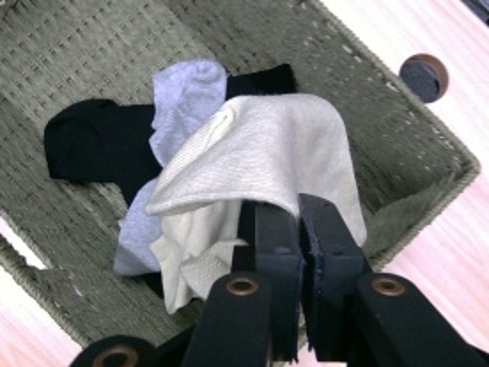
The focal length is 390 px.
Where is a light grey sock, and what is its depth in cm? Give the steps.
Position in the image: (192, 82)
Endpoints: (152, 128), (214, 62)
Apparent size = √((214 - 152)² + (128 - 62)²) = 91 px
Actual size ≈ 8.0 cm
Depth = focal length · actual size / apparent size = 390 · 8.0 / 91 = 34.3 cm
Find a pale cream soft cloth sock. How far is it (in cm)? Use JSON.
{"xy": [264, 153], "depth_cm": 12.5}
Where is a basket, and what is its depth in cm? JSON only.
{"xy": [69, 46], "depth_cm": 35.8}
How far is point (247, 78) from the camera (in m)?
0.35
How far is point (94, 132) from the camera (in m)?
0.34
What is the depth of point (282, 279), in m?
0.08
